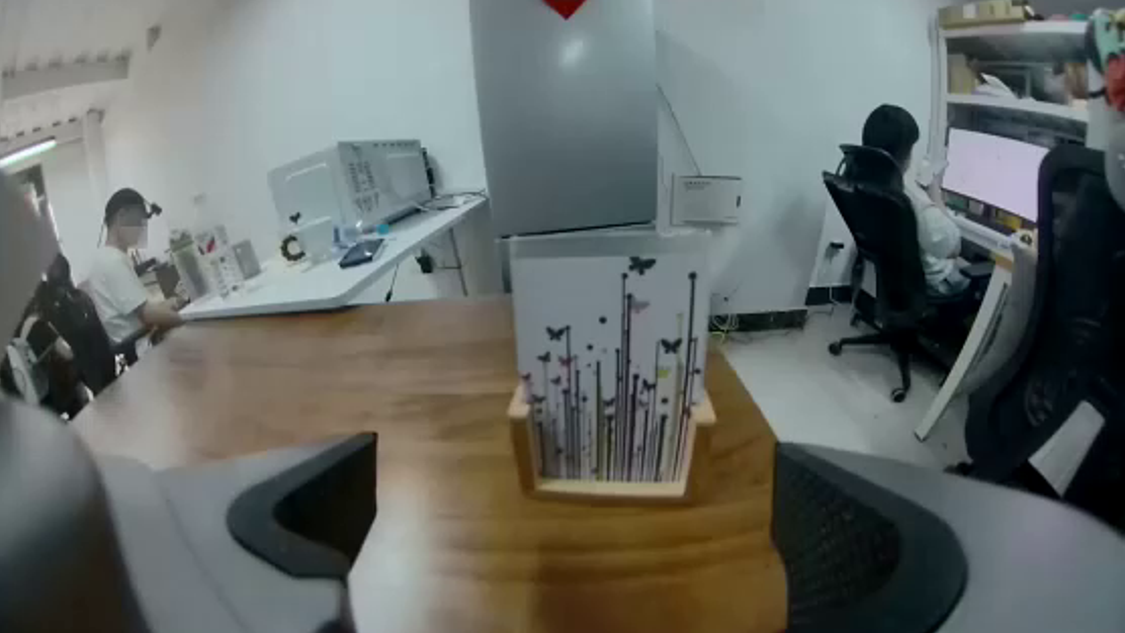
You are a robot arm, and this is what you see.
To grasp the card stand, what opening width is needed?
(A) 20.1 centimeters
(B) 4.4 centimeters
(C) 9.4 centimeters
(C)
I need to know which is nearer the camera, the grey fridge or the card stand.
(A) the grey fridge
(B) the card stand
(B)
